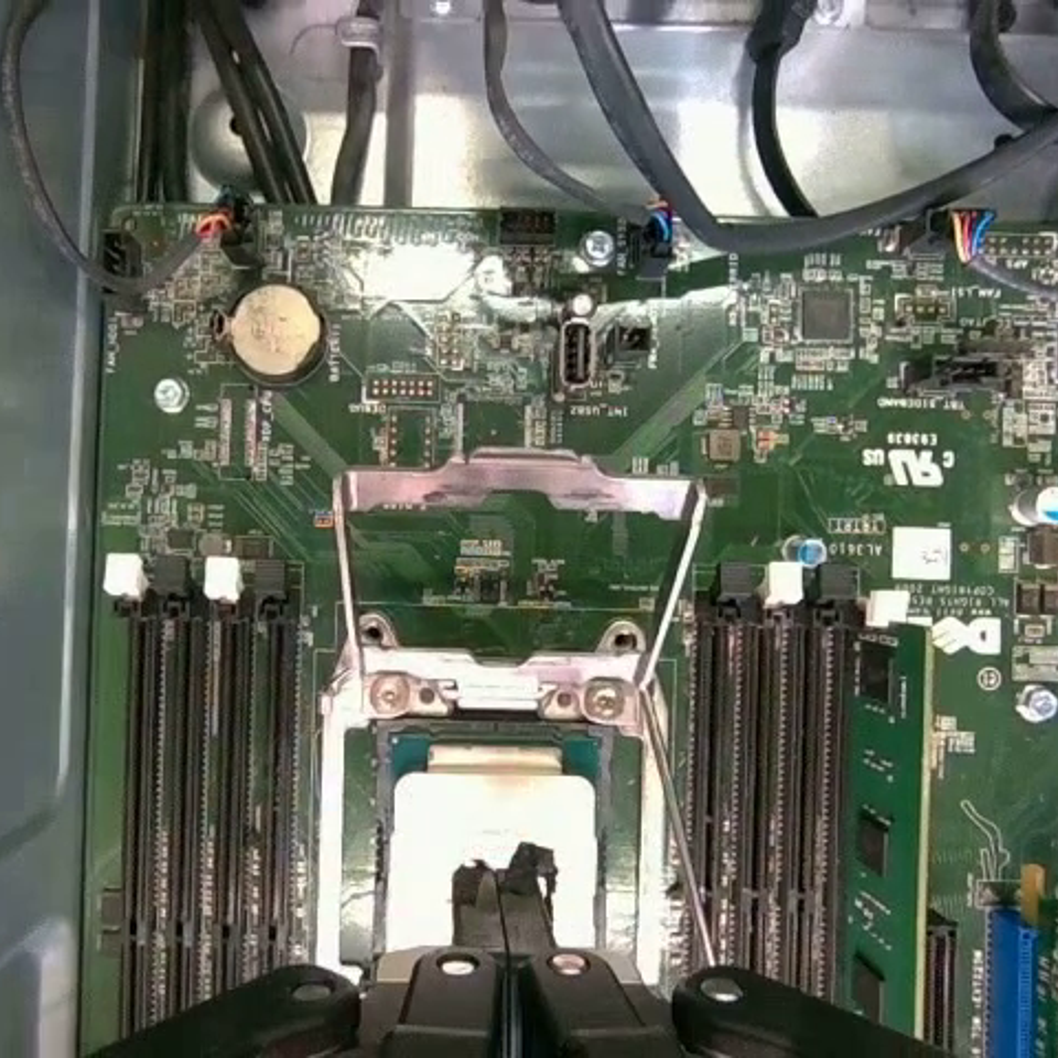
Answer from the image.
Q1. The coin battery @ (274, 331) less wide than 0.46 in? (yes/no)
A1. no

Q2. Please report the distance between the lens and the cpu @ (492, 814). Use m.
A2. 0.19 m

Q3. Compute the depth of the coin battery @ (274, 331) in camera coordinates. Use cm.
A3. 19 cm

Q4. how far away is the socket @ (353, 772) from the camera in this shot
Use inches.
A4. 8 in

